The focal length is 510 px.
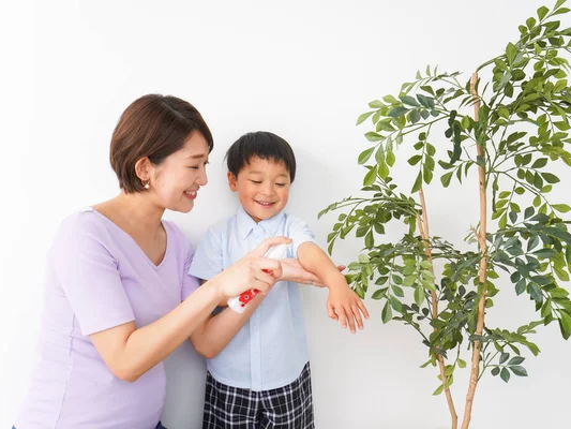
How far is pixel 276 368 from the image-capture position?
1474 mm

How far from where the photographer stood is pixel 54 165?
1.47m

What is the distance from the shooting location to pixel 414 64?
1.73 m

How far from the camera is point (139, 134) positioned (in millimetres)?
1248

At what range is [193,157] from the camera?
1301mm

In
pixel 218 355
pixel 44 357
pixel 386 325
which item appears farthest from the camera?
pixel 386 325

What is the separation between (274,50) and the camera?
1.61 metres

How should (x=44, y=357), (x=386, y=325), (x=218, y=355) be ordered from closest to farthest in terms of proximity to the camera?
(x=44, y=357), (x=218, y=355), (x=386, y=325)

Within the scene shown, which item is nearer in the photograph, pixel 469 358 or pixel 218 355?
pixel 218 355

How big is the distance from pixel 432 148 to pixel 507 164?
678mm

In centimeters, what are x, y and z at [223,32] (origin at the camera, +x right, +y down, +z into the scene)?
(-19, -55, 157)

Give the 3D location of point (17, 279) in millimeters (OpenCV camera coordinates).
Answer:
(-750, 182, 1456)

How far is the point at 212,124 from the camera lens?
1.58 metres

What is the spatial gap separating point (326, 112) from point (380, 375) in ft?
3.03

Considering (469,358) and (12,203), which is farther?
(469,358)

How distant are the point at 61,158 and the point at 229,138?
484 mm

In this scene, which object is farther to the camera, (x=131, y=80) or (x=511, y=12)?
(x=511, y=12)

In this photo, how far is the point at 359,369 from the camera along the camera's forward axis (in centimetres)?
175

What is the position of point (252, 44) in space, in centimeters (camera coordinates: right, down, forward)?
(-10, -53, 159)

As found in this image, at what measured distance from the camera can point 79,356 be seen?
1228 mm

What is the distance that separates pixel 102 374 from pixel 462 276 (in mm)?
923

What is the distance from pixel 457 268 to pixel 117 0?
1.20 m

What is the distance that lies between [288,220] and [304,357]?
42cm
